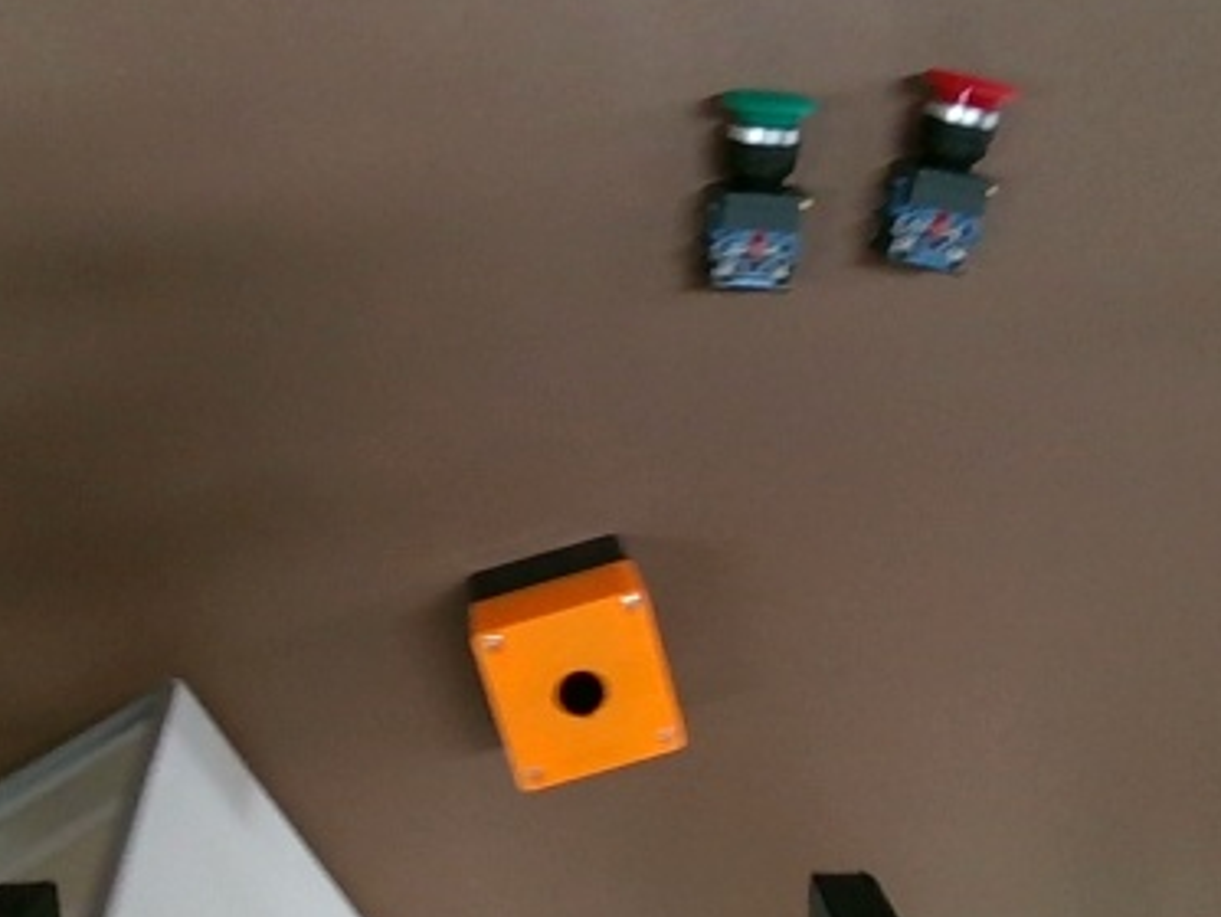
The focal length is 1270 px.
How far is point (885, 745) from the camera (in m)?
0.624
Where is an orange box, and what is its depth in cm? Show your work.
Pixel: (567, 646)
Edge pixels: (541, 554), (602, 771)
Size in pixels = √((602 − 541)² + (771 − 554)²) = 225 px
Physical size ≈ 9.9 cm
Depth = focal length × physical size ÷ size in pixels = 1270 × 9.9 ÷ 225 = 55.9 cm
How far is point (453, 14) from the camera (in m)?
0.502
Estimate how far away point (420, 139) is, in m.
0.516
